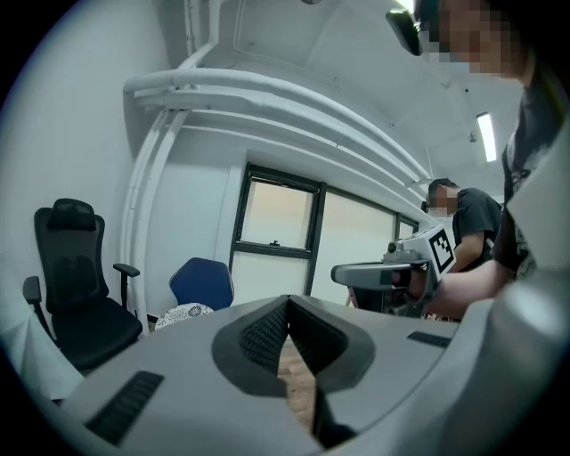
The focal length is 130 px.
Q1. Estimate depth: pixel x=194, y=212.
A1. 3.3 feet

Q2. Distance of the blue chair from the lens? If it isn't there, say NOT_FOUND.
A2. 2.7 feet

